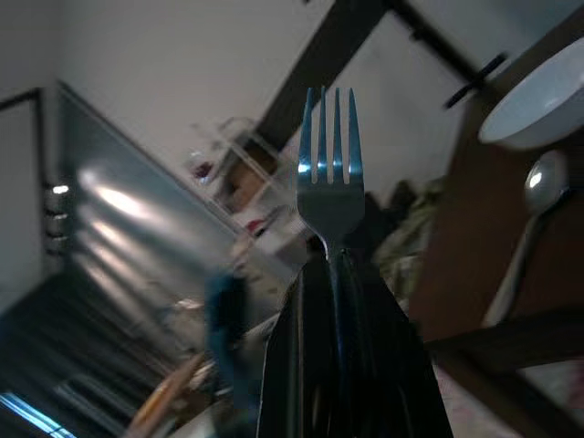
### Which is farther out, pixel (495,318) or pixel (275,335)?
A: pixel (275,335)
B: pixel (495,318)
B

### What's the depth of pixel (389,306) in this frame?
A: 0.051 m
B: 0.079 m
B

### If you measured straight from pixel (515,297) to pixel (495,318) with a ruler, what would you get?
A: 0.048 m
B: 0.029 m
B

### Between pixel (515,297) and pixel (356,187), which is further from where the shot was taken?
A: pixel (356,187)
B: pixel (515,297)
B

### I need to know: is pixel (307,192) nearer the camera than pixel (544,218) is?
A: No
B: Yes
B

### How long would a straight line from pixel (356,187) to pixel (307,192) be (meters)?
0.017 m

